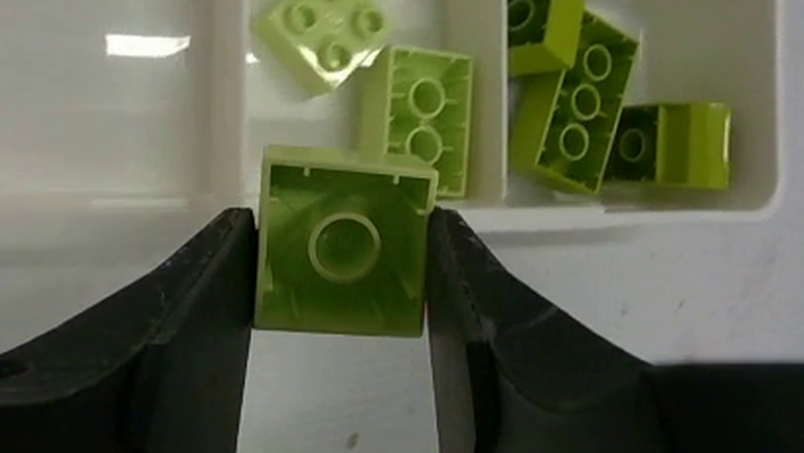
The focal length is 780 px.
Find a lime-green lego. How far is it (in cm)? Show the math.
Pixel: (342, 214)
Edge pixels: (337, 332), (351, 152)
Apparent size = √((351 − 337)² + (332 − 152)²) = 181 px
Physical size ≈ 3.3 cm
Depth = focal length × physical size ÷ apparent size = 780 × 3.3 ÷ 181 = 14.2 cm
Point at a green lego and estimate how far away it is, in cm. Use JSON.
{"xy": [324, 30], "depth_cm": 24.1}
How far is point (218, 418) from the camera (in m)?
0.106
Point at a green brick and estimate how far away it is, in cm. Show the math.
Pixel: (415, 91)
Edge pixels: (360, 117), (468, 125)
Apparent size = √((468 − 360)² + (125 − 117)²) = 108 px
Physical size ≈ 3.6 cm
Depth = focal length × physical size ÷ apparent size = 780 × 3.6 ÷ 108 = 26.0 cm
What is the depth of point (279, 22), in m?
0.236
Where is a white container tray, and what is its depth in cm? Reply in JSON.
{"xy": [60, 82], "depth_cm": 22.9}
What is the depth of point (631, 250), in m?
0.326
